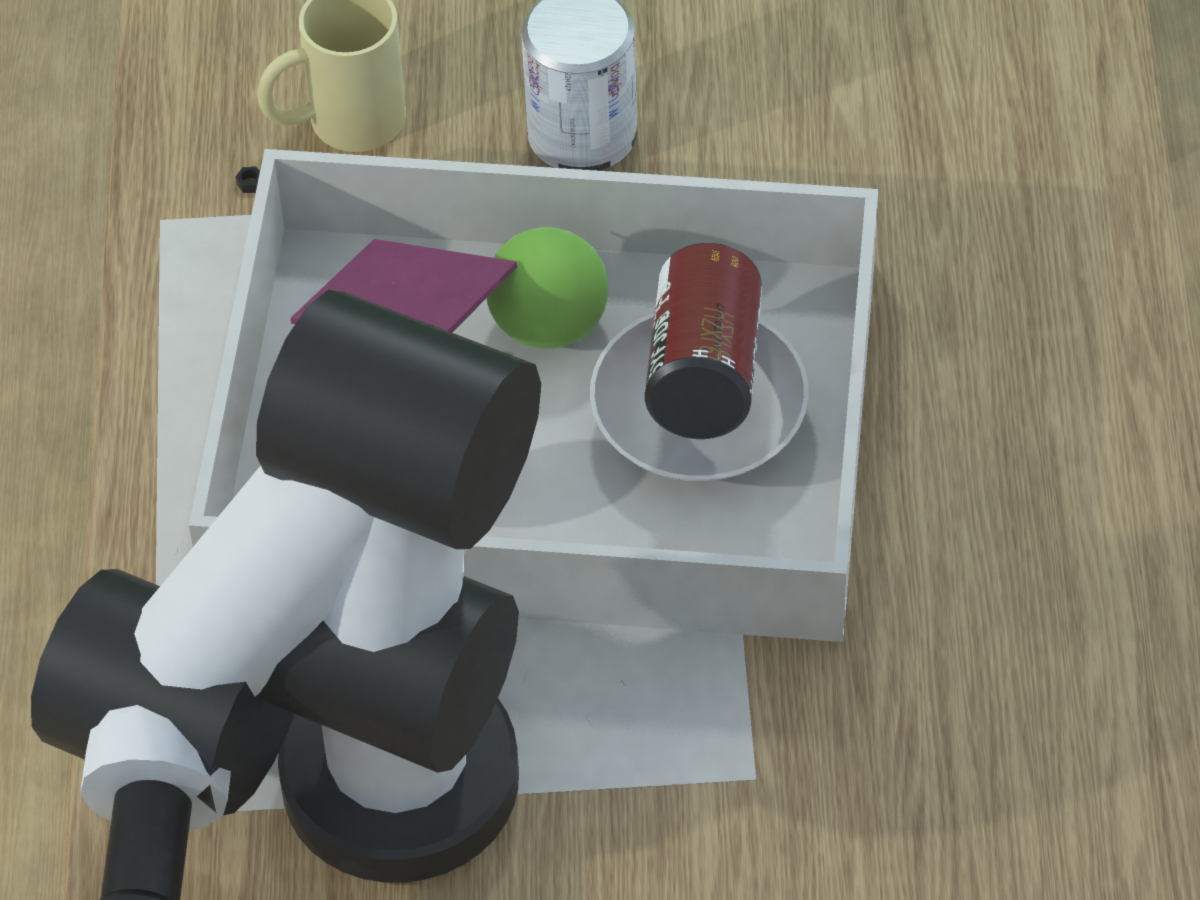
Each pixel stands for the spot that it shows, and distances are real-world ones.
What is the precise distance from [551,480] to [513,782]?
0.239 meters

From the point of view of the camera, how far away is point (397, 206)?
2.604 metres

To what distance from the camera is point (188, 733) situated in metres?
2.228

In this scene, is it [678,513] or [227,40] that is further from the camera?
[227,40]

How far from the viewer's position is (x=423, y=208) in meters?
2.603

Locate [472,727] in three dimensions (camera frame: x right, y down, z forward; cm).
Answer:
(-7.3, 15.9, 227.2)

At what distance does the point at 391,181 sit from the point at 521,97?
0.522 feet

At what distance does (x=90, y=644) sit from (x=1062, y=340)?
27.36 inches

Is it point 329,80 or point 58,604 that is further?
point 58,604

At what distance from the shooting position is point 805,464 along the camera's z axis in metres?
2.512

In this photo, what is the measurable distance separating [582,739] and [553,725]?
0.80 inches

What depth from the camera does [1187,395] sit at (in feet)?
8.336

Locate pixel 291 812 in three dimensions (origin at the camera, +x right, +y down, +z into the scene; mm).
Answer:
(-183, 215, 2346)

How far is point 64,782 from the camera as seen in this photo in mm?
3226

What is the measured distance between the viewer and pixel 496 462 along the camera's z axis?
2.138 metres

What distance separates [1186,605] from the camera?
8.026ft

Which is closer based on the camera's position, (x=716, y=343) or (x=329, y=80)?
(x=716, y=343)
